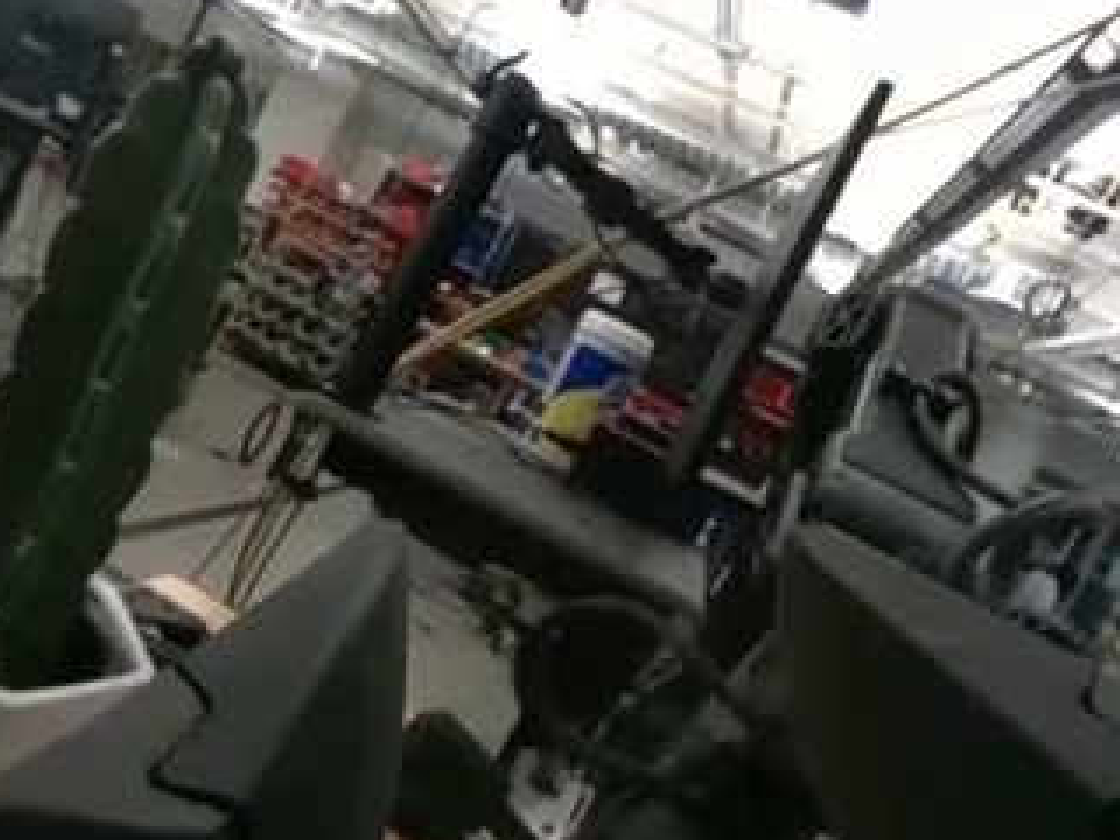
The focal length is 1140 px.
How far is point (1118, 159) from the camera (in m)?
4.069
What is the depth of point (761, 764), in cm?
34.2
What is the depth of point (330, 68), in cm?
460.2
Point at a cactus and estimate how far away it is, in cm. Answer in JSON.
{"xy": [117, 327], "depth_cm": 39.5}
